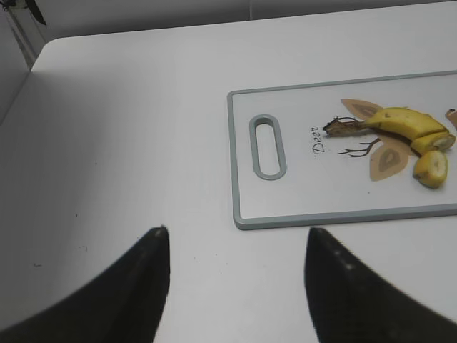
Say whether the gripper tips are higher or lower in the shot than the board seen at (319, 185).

lower

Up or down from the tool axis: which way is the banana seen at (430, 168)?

down

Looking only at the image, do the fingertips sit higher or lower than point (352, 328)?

higher

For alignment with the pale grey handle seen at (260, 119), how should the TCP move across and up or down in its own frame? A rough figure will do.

0.04 m right / 0.04 m down

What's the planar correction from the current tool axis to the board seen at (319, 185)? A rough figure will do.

0.10 m right / 0.10 m down

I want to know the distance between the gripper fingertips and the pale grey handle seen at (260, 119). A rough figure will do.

roughly 0.37 m

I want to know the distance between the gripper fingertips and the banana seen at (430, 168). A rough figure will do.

roughly 0.34 m

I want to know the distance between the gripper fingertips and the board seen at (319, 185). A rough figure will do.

roughly 0.30 m

